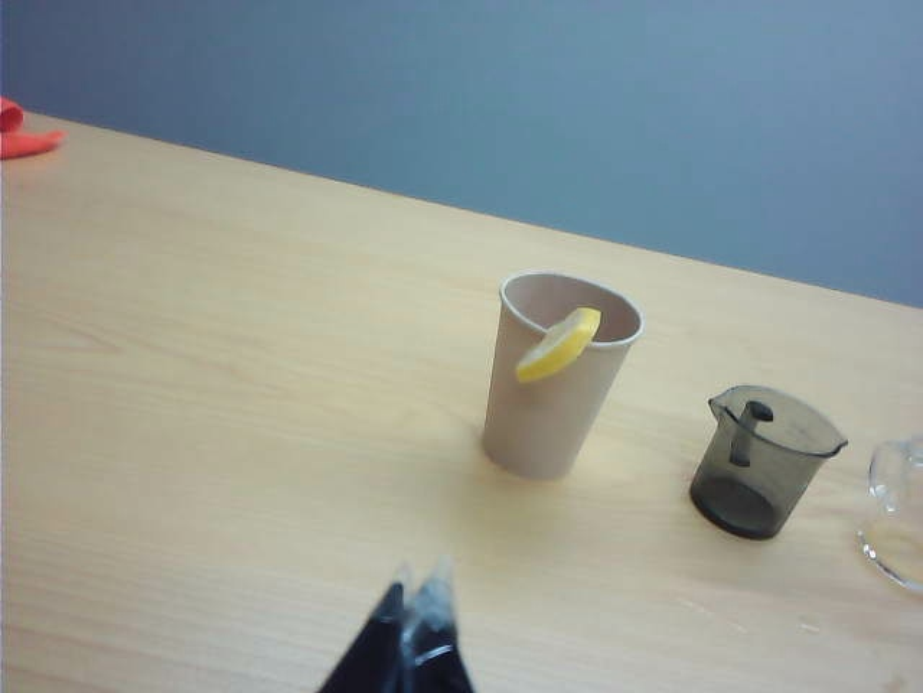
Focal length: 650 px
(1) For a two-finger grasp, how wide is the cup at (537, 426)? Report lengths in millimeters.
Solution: 59 millimeters
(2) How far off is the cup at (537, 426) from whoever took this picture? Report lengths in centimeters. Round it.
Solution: 33 centimeters
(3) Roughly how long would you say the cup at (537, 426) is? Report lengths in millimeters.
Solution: 109 millimeters
